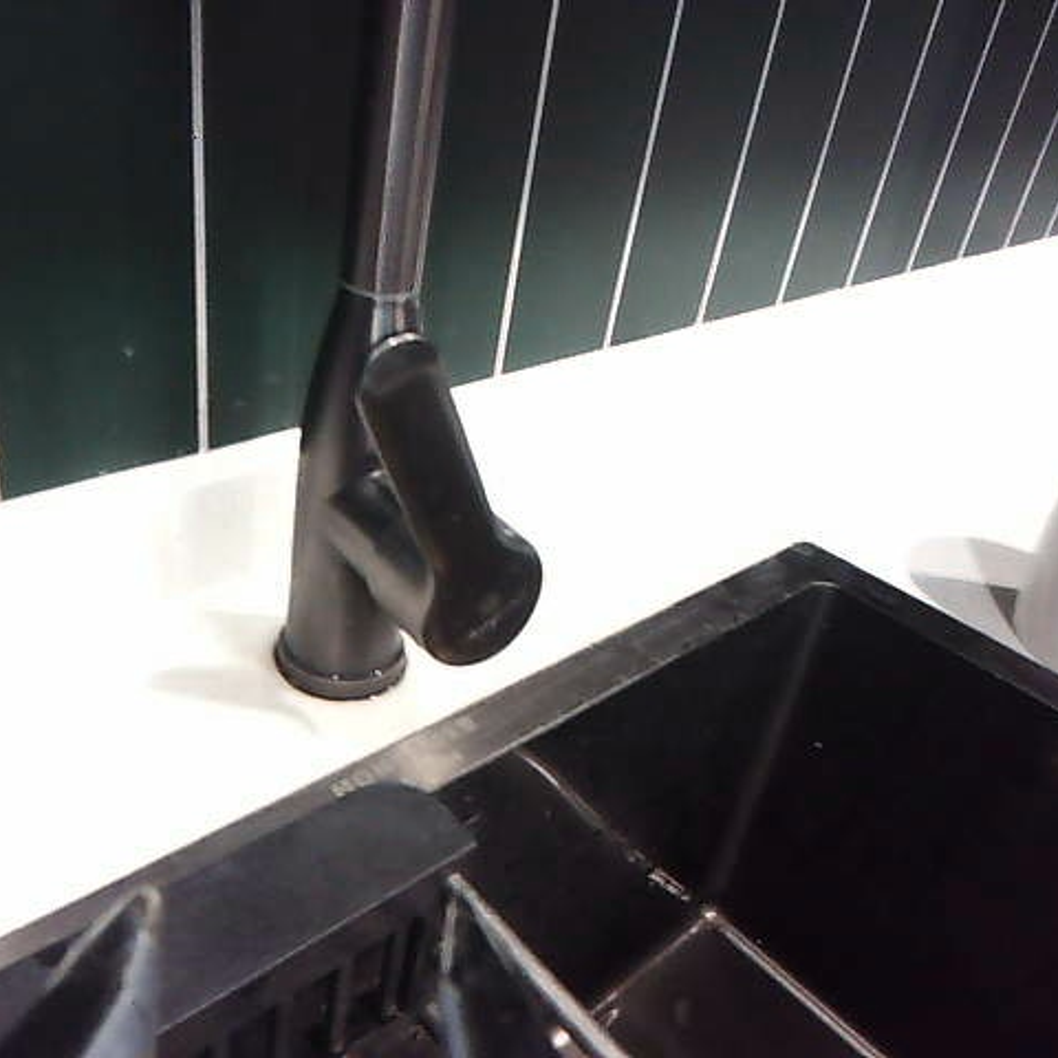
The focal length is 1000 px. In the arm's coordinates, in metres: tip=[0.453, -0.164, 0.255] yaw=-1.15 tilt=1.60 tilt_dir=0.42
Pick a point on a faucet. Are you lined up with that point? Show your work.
Faucet: at (378, 441)
Going straight down, the gripper lands: below the picture
Offset right in the picture ≈ 0.003 m
Offset up in the picture ≈ 0.154 m
Picture right, in the arm's axes = (cos(yaw), sin(yaw)) = (cos(-1.15), sin(-1.15)) = (0.408, -0.913)
Picture up, in the arm's axes = (-sin(yaw), cos(yaw)) = (0.913, 0.408)
Move = offset right * picture right + offset up * picture up = 0.003 * (0.408, -0.913) + 0.154 * (0.913, 0.408) = (0.142, 0.060) m
New position = tip + move = (0.453, -0.164) + (0.142, 0.060) = (0.595, -0.104) m
Distance to move = sqrt(0.142^2 + 0.060^2) = 0.154 m
Lined up (within 0.02 m)? 0.154 >= 0.02, so no
